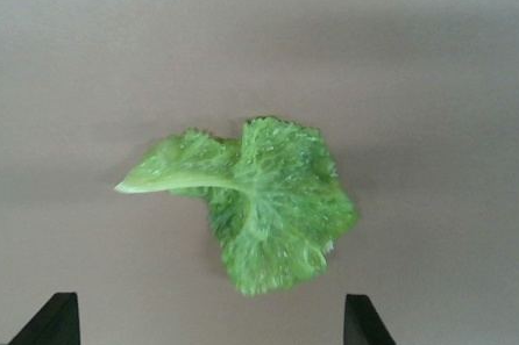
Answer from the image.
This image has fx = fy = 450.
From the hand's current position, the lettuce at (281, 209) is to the right.
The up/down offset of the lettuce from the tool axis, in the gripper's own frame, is 0.4 cm up.
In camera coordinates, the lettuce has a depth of 33.1 cm.
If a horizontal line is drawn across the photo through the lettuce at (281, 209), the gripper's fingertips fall below it.
